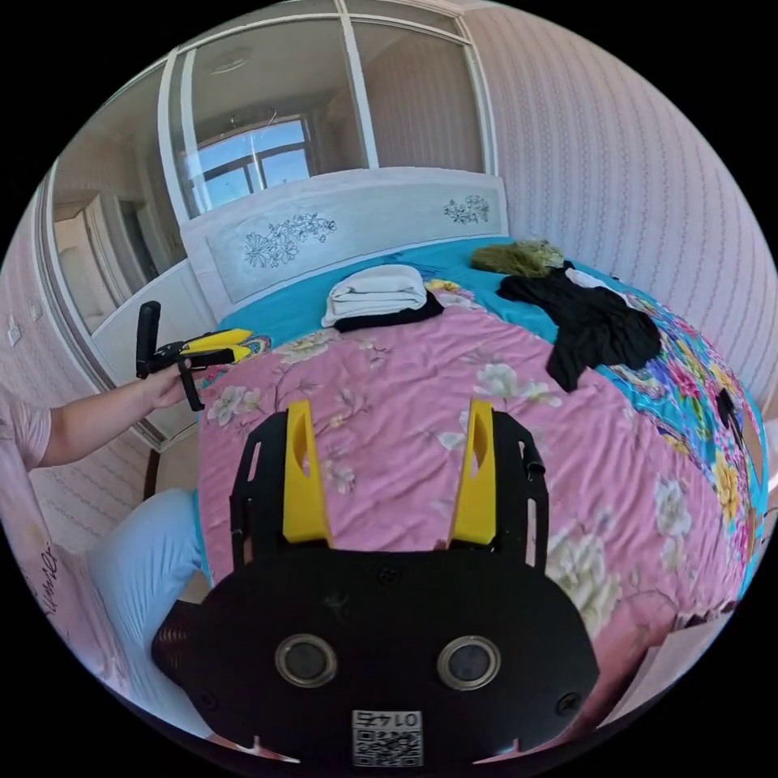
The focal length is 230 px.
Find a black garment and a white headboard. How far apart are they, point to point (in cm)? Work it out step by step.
Black garment: pixel (430, 309), depth ≈ 55.8 cm
White headboard: pixel (252, 247), depth ≈ 72.0 cm
Offset in the image plane ≈ 78.7 cm
Depth offset = 72.0 - 55.8 = 16.2 cm
Straight-line distance = √(offset in the image plane² + depth offset²) = √(78.7² + 16.2²) = 80.4 cm
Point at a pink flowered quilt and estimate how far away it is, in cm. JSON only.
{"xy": [385, 393], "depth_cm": 40.1}
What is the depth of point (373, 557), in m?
0.048
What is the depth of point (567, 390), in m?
0.353
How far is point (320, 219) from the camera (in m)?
0.782
